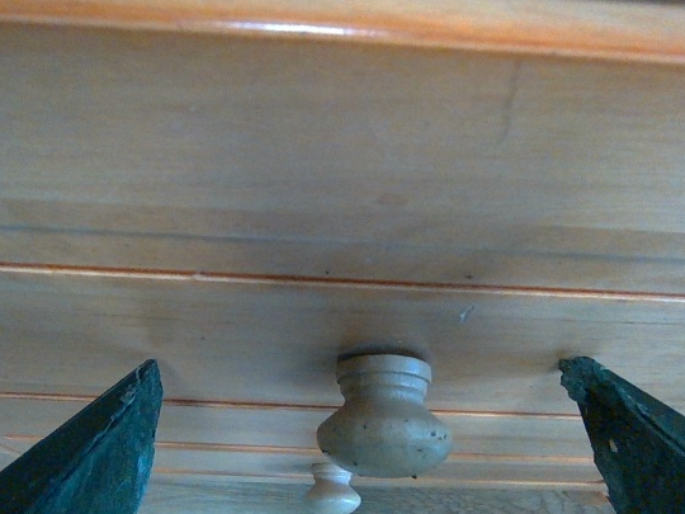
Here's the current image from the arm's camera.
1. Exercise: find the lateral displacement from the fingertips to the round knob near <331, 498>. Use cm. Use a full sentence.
The lateral offset of the round knob near <331, 498> from the gripper fingertips is 0.3 centimetres left.
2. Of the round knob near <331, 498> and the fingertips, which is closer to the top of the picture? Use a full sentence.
The fingertips are closer to the top edge than the round knob near <331, 498>.
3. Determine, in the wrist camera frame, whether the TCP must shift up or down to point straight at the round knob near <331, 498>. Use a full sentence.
In the camera picture, the jaws need to travel toward the round knob near <331, 498> by going down.
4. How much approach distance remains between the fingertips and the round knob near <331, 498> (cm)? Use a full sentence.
In the pointing direction, the distance still to close between the jaws and the round knob near <331, 498> is 6.0 centimetres.
